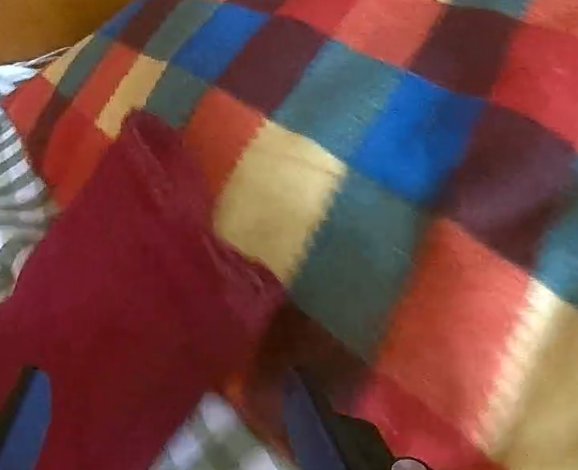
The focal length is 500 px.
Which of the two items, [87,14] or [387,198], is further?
[87,14]

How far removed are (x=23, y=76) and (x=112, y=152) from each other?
0.186 m

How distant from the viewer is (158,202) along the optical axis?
7.55 inches

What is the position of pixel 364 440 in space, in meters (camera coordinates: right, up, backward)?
(0.016, -0.039, -0.090)

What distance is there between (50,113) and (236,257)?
0.172 m

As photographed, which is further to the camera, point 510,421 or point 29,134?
point 29,134

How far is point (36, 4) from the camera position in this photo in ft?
1.149

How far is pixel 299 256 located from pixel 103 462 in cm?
10.7

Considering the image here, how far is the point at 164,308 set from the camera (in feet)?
0.604

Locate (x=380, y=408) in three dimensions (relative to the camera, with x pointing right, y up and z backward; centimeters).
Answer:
(2.7, -4.7, -13.2)

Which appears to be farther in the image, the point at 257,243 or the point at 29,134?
the point at 29,134

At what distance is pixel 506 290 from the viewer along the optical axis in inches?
4.93

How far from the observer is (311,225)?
0.159 meters

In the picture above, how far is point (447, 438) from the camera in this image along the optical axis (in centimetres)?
12.2

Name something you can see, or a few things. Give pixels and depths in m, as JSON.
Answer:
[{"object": "sleeve cuff", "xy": [168, 199], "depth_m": 0.190}, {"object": "multicoloured checked pillow", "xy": [529, 159], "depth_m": 0.137}]

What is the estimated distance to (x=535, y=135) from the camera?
14.0 cm

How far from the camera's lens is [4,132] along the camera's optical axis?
0.343 m
